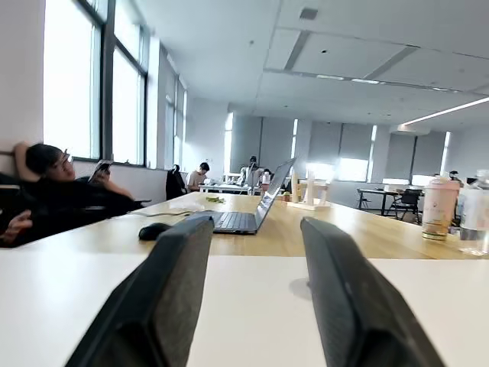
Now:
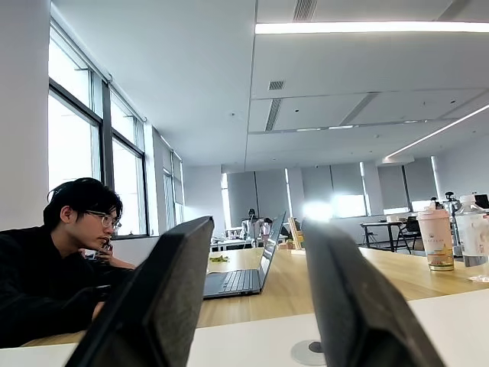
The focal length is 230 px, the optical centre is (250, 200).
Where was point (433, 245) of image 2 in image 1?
[434, 214]
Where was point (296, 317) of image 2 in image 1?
[290, 258]
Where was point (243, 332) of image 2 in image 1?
[238, 264]
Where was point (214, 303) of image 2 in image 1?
hidden
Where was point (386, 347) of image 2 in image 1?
on the gripper
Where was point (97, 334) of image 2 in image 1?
on the gripper
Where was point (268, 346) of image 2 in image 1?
[262, 280]
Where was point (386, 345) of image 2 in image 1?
on the gripper
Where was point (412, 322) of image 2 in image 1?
on the gripper
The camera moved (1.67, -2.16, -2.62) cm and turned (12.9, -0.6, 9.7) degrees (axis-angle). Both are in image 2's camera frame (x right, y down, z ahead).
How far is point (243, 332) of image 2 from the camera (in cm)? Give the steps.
Same point in image 1: (238, 264)
Lens distortion: small
With the camera's turn undone = (238, 264) rotated by (-12.9, 0.6, -9.7) degrees = (256, 325)
Shift in x = 256 - 243 = 13 px
Pixels from centre = 256 - 250 = 6 px
Depth = (focal length · move right - pixels from centre · move ahead) / shift = (230 · 1.67 - 6 · (-2.62)) / 13 = (384.1 - (-15.72)) / 13 = 399.82 / 13 = 30.8 cm
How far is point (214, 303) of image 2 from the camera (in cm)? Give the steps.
Same point in image 1: hidden, so can't triangulate
Estimated depth ≈ 48.0 cm
